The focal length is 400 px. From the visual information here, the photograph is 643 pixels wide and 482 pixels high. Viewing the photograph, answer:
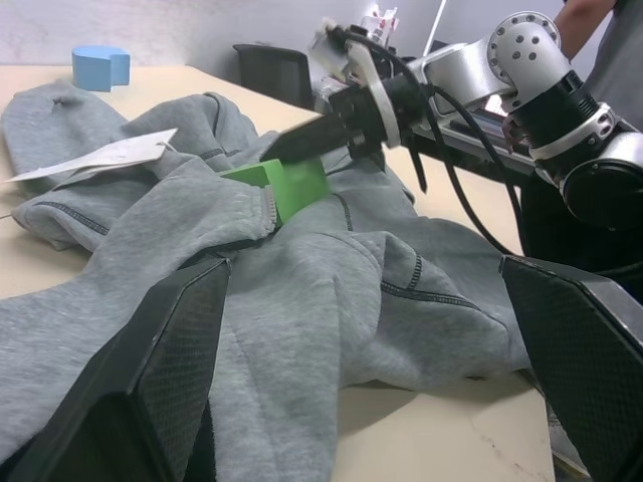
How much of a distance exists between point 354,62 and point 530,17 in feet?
0.433

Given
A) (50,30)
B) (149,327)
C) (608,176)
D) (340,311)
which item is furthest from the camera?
(50,30)

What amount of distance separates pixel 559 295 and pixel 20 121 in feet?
1.273

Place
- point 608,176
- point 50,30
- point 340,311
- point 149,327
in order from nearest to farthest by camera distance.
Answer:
point 149,327
point 340,311
point 608,176
point 50,30

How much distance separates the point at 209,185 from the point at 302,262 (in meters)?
0.074

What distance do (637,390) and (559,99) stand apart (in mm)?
284

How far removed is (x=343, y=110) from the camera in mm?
273

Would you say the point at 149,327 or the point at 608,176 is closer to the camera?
the point at 149,327

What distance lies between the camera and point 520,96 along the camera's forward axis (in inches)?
11.45

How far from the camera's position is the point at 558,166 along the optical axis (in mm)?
300

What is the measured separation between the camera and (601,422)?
66 mm

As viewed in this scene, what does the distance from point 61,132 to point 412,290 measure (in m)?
0.324

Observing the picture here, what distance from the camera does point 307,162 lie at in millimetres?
288

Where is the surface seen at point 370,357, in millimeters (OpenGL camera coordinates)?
(23, -56, -191)

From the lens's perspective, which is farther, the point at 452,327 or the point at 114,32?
the point at 114,32

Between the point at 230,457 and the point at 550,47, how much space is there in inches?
12.49

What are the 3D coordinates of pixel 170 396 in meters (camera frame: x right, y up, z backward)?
(-0.025, -0.025, -0.065)

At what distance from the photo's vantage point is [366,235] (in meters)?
0.203

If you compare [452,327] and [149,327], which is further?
[452,327]

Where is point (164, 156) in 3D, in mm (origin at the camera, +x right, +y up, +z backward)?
(-97, 53, -244)

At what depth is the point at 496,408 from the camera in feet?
0.733

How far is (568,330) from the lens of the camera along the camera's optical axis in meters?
0.074

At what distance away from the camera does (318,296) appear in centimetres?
15.6
